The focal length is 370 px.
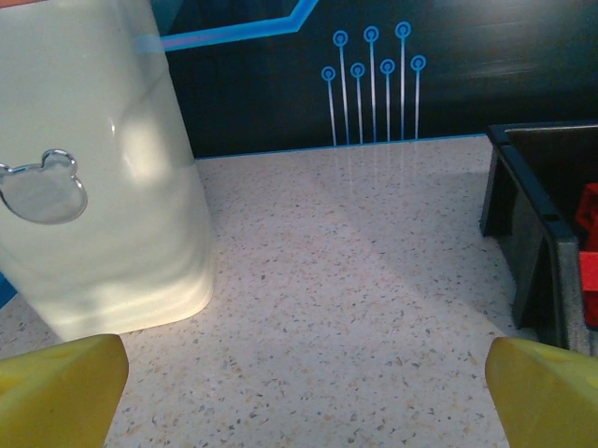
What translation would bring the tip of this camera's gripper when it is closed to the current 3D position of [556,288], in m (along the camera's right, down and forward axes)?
(0.114, -0.005, 0.069)

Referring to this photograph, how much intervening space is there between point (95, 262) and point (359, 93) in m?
0.37

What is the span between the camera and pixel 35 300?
229mm

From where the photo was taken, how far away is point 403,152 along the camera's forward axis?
435 millimetres

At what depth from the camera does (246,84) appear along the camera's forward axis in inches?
18.89

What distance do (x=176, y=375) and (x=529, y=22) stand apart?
19.61 inches

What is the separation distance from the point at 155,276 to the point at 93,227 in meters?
0.05

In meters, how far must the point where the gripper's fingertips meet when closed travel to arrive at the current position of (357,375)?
0.13

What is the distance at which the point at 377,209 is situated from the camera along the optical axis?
1.120 feet

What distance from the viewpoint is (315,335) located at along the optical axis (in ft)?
0.76

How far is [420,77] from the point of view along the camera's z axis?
0.45 metres

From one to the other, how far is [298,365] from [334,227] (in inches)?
5.60

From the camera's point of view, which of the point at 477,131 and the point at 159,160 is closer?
the point at 159,160

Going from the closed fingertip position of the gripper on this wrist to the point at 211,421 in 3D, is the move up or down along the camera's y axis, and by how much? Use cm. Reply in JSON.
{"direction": "down", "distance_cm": 7.2}

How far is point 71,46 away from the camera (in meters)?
0.16

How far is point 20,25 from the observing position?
149mm

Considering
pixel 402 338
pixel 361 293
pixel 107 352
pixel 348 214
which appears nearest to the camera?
pixel 107 352

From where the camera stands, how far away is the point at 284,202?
378mm

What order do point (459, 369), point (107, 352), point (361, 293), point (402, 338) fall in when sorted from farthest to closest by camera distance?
point (361, 293)
point (402, 338)
point (459, 369)
point (107, 352)

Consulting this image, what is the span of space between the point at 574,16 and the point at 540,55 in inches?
1.74

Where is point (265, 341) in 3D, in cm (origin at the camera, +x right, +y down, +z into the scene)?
(-2.1, 7.6, 23.4)

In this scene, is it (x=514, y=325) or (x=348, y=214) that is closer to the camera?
(x=514, y=325)

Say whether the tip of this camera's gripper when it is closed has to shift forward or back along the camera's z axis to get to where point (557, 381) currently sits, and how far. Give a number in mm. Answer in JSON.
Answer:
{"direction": "back", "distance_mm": 25}

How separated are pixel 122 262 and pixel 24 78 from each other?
0.360 feet

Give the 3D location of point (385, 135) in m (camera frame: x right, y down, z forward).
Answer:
(0.118, -0.120, 0.495)

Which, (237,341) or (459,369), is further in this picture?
(237,341)

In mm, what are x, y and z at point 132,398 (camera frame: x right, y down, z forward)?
(-99, 103, 213)
